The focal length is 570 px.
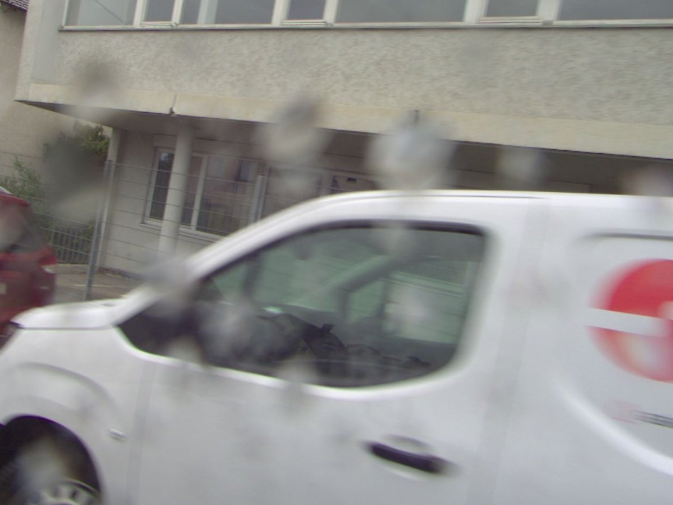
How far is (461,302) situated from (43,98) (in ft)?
34.7

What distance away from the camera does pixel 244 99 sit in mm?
8371

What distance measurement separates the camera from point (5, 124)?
50.4 feet

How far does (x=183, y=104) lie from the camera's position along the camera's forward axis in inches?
345

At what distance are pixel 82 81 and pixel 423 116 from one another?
662 centimetres

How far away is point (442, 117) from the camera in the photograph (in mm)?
7285

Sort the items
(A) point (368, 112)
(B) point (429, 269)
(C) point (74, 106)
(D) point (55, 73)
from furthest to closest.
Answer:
(D) point (55, 73), (C) point (74, 106), (A) point (368, 112), (B) point (429, 269)

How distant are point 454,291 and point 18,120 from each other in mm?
17406

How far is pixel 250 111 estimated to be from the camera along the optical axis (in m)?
8.30

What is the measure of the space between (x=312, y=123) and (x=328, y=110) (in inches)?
10.9

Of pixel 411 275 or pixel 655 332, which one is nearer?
pixel 655 332

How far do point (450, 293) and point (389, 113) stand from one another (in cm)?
615

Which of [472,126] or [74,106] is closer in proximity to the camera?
[472,126]

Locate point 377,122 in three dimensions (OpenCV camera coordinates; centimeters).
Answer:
(52, -163, 760)

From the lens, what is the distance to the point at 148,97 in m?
9.05

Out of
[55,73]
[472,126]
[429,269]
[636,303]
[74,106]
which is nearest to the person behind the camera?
[636,303]

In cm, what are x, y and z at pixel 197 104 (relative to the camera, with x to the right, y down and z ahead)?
(-215, -221, 866)

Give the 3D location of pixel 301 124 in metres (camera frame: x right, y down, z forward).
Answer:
(-0.49, -1.72, 7.97)

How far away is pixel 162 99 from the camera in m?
8.94

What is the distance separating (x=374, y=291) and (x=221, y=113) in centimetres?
731

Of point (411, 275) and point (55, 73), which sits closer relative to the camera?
point (411, 275)

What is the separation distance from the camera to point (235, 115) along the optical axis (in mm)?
8408

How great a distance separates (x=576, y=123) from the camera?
6.74 m
